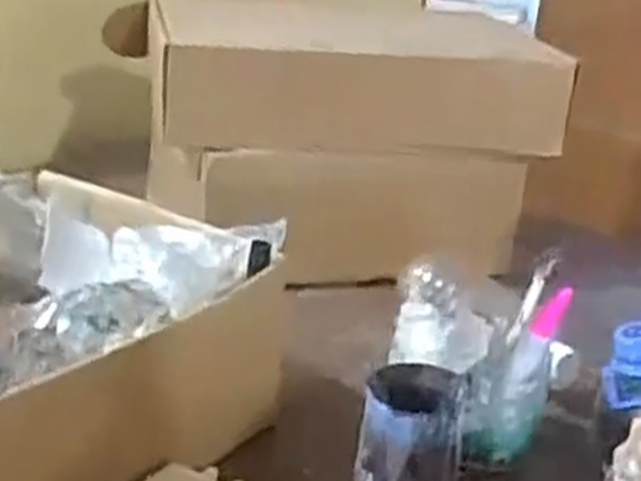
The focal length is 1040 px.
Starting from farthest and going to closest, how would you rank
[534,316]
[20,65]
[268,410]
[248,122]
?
[20,65], [248,122], [268,410], [534,316]

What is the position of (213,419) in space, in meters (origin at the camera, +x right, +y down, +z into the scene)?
(-0.072, 0.121, 0.696)

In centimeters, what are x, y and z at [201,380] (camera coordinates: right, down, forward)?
(-7.9, 9.4, 69.2)

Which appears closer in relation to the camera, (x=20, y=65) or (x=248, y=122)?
(x=248, y=122)

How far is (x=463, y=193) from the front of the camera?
3.128ft

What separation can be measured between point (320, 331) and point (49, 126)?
55.5cm

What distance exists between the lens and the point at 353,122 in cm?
89.6

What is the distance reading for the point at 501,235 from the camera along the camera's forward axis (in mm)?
983

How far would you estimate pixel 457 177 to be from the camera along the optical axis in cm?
94.1

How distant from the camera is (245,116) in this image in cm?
88.3

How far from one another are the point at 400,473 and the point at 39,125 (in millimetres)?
790

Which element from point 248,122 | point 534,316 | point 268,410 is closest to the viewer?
point 534,316

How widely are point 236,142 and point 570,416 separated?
1.178 ft

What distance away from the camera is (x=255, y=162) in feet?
2.946

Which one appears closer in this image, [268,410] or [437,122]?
[268,410]

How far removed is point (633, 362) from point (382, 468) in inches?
7.23

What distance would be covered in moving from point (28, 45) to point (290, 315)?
0.539 metres

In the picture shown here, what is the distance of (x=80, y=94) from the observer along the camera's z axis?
4.090 feet

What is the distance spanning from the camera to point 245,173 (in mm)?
899

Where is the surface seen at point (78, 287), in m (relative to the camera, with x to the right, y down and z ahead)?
(-0.137, 0.027, 0.591)

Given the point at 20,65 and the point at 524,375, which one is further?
the point at 20,65

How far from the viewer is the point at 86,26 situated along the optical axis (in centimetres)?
124.1

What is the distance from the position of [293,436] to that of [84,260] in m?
0.207
